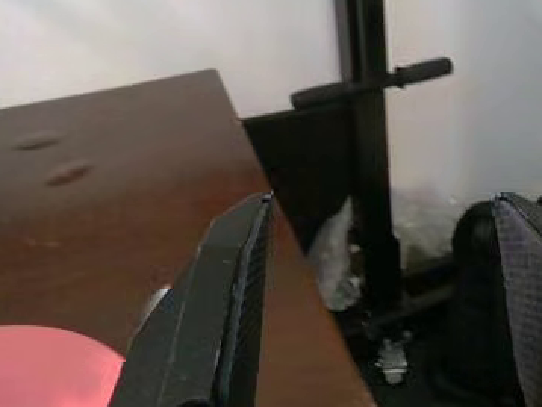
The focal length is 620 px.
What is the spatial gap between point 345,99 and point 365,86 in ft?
0.110

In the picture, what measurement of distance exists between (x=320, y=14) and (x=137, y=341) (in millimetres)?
934

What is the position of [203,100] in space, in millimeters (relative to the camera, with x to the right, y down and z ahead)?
(-70, -108, 643)

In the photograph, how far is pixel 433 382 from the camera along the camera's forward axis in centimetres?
100.2

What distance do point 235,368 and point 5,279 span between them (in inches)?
14.25

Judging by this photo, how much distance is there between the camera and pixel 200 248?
0.089 meters

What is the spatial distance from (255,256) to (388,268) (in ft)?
3.059

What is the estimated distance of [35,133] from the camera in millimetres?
631

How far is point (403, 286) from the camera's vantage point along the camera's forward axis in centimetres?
105.4

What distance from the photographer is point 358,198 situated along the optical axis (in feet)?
3.142

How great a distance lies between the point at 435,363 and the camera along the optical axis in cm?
102.1

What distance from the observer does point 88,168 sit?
0.532 m

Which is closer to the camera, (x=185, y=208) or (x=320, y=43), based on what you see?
(x=185, y=208)

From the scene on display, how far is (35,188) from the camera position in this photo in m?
0.515

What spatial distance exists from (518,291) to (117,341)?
10.44 inches

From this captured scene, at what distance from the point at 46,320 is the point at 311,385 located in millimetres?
159

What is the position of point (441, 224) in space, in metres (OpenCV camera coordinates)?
(0.313, 0.038, 1.122)

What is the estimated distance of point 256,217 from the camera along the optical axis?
9.5 centimetres

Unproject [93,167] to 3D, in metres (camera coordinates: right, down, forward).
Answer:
(-0.150, -0.032, 0.533)
